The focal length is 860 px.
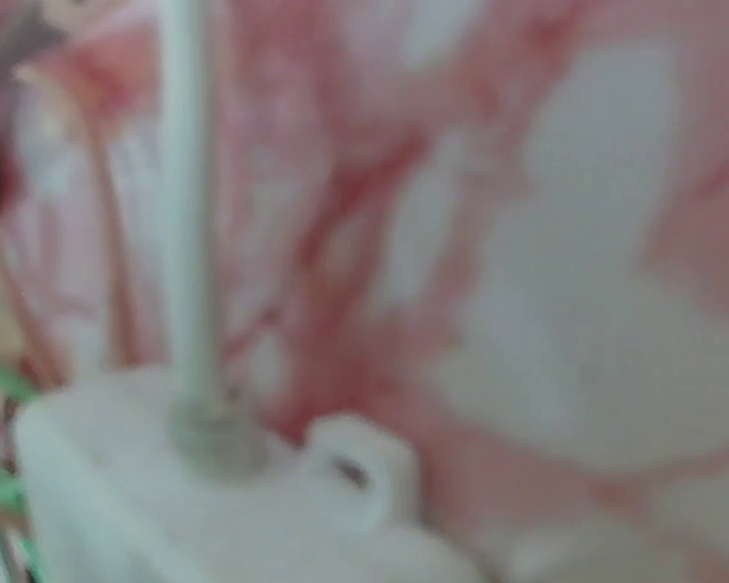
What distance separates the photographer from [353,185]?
97 millimetres

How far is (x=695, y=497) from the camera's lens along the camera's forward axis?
0.07 meters

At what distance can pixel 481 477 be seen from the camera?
0.09 meters

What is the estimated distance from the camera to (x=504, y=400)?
0.09m

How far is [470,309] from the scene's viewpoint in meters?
0.09

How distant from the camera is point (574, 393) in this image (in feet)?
0.26

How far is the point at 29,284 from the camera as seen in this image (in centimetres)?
19.4

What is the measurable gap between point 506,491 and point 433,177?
0.03 m

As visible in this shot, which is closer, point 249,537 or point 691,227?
point 691,227

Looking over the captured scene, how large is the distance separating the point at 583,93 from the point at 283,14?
4.4 cm

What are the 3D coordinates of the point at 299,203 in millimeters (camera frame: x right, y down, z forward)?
(-8, -11, 105)

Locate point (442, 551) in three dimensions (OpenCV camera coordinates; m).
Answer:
(0.009, 0.029, 0.094)

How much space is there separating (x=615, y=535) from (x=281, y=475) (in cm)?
4.3

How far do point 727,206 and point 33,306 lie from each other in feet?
0.57

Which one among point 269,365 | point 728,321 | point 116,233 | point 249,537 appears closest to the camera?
point 728,321

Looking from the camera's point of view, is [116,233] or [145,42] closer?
[145,42]

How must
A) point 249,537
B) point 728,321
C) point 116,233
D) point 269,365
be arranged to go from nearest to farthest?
point 728,321 → point 249,537 → point 269,365 → point 116,233

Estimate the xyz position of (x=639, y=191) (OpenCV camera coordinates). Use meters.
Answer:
(0.023, -0.009, 0.069)

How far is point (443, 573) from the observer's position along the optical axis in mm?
91

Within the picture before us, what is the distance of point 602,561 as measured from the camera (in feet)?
0.26

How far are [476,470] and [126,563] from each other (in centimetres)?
4.4

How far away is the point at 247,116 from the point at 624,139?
0.184ft

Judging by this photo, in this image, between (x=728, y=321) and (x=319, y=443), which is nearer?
(x=728, y=321)
